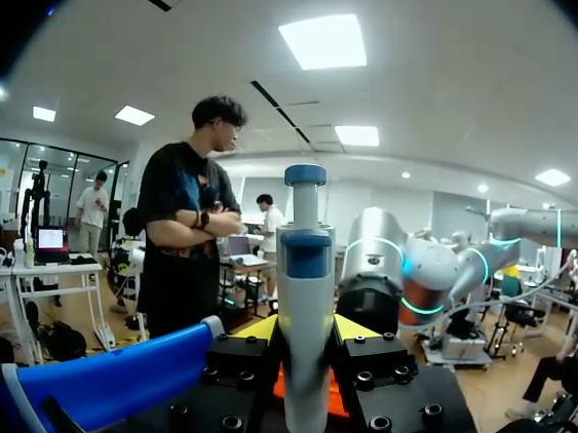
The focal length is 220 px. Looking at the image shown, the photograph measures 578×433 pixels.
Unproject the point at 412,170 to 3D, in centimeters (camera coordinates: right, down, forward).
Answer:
(229.9, -91.0, 359.2)

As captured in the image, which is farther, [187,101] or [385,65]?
[187,101]

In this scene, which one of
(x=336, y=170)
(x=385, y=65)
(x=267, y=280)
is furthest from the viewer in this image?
(x=336, y=170)

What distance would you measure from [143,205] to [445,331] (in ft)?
8.344

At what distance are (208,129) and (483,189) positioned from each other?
196.72 inches

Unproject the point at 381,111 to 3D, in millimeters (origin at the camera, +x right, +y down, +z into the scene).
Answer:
(1063, -1276, 2209)

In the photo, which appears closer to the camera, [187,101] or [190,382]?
[190,382]

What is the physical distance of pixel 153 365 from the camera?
15.1 cm

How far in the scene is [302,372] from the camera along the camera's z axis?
8.6 cm

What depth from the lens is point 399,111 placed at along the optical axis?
6.811 ft

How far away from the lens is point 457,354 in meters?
1.261

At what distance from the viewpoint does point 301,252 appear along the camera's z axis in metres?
0.082

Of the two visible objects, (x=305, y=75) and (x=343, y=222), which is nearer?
(x=305, y=75)

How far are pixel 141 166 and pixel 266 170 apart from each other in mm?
3088

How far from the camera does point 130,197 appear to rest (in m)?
3.636

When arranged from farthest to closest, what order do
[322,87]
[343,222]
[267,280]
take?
[343,222] → [267,280] → [322,87]

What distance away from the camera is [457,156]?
8.643 feet

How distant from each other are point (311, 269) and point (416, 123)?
9.545 ft

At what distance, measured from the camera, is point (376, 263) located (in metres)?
0.274

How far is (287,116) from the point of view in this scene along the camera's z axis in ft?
9.113

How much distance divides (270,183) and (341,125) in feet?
11.511

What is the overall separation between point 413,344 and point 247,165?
486.1 cm

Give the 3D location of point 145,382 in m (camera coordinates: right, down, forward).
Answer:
(-0.149, 0.159, 0.133)
